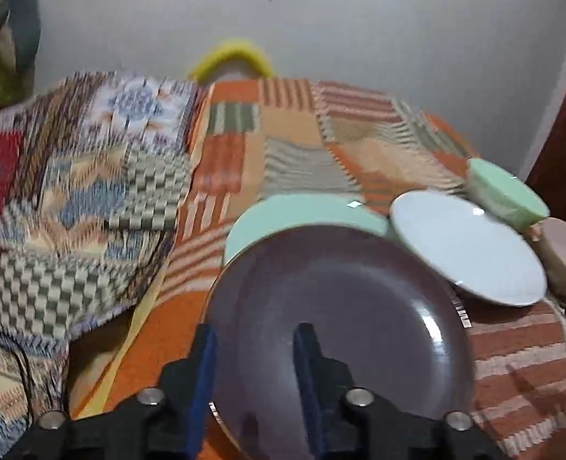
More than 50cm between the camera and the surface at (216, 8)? Yes.
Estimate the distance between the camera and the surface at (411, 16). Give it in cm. 126.3cm.
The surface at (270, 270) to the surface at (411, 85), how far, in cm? 163.9cm.
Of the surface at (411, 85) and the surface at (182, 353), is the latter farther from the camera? No.
